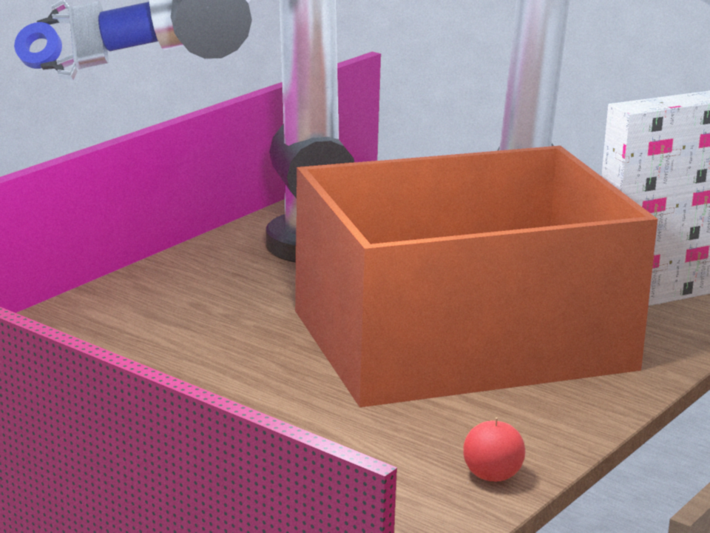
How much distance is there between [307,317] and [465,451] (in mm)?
444

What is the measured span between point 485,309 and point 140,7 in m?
0.66

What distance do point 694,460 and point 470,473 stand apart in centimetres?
168.4

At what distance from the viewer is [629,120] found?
217.7 cm

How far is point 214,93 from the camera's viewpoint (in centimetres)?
474.6

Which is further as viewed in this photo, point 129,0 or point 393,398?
point 129,0

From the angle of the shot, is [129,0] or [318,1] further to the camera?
[129,0]

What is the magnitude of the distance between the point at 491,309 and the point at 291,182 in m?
0.49

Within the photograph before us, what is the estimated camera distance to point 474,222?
2.30 m

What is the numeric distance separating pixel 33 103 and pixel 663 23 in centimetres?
190.1

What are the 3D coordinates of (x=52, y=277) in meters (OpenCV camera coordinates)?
(-0.439, 0.017, 2.284)

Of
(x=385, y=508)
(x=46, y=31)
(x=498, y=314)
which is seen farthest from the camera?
(x=46, y=31)

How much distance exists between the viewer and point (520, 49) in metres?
2.38

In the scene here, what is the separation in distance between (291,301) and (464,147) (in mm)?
2604

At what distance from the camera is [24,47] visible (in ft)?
7.36

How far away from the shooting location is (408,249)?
1945mm

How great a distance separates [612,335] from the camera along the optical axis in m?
2.09

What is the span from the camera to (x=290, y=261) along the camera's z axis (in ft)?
8.01

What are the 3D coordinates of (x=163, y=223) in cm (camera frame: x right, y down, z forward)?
(-29.8, -6.6, 245.0)

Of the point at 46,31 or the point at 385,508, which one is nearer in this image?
the point at 385,508

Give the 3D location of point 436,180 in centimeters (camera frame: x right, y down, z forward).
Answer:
(11.7, -12.3, 225.0)

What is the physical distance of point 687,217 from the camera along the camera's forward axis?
90.21 inches

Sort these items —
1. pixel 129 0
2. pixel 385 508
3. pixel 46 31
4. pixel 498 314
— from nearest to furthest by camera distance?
pixel 385 508 → pixel 498 314 → pixel 46 31 → pixel 129 0
